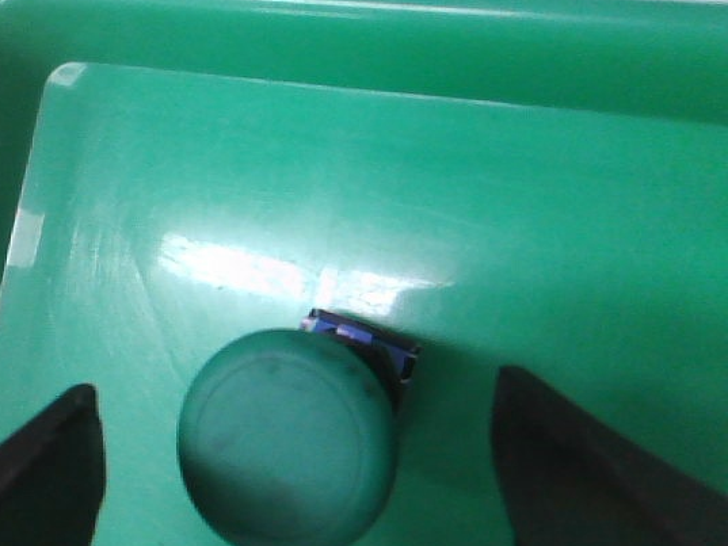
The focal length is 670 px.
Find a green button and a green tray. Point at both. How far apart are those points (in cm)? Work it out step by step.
Green button: pixel (286, 419), depth ~ 11.0 cm
Green tray: pixel (486, 175), depth ~ 18.5 cm
Offset in the image plane ~ 7.3 cm
Depth offset = 18.5 - 11.0 = 7.5 cm
Straight-line distance = sqrt(offset in the image plane**2 + depth offset**2) = sqrt(7.3**2 + 7.5**2) = 10.5 cm
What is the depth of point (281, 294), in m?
0.195
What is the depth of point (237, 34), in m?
0.188
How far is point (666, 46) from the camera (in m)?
0.155
